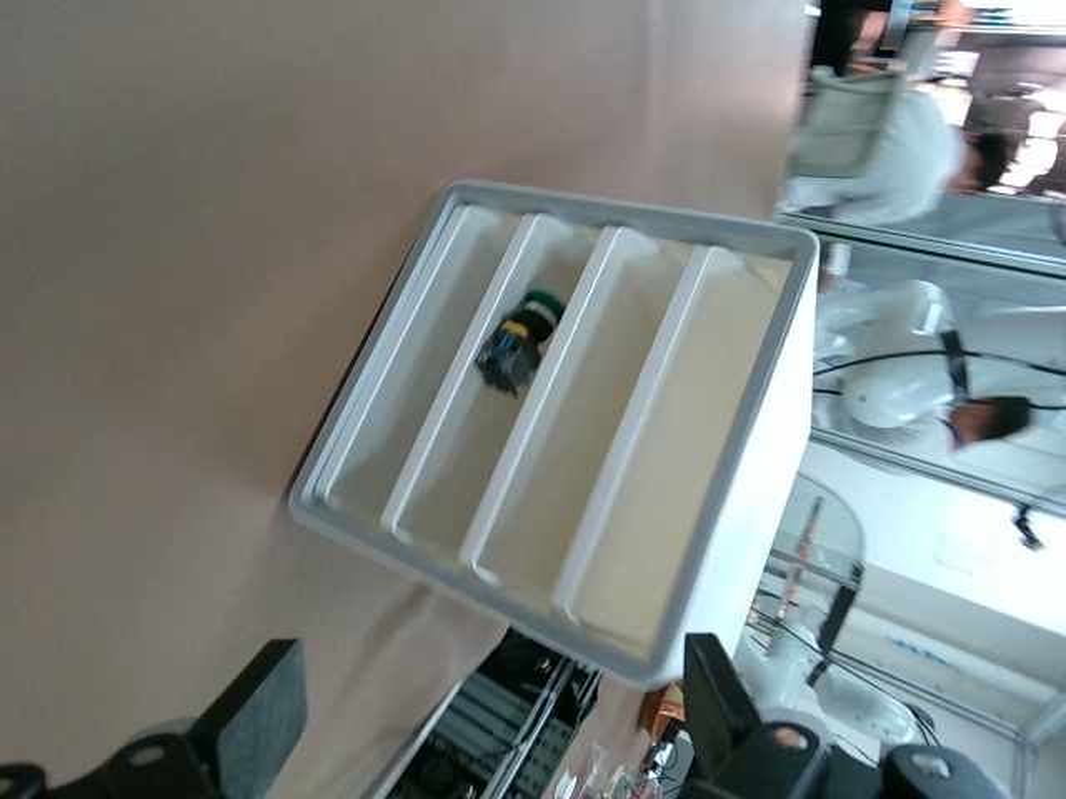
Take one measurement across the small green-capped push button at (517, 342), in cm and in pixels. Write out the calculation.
Physical size ≈ 8.2 cm
Endpoints: (492, 387), (547, 292)
Size in the image = √((547 - 492)² + (387 - 292)²) = 110 px
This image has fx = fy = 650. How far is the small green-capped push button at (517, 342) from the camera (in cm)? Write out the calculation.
Depth = focal length · physical size / size in the image = 650 · 8.2 / 110 = 48.5 cm
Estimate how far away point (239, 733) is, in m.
0.118
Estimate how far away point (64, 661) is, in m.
0.372
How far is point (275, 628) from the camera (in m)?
0.511
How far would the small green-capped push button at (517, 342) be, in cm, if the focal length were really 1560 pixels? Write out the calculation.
Depth = focal length · physical size / size in the image = 1560 · 8.2 / 110 = 116.3 cm
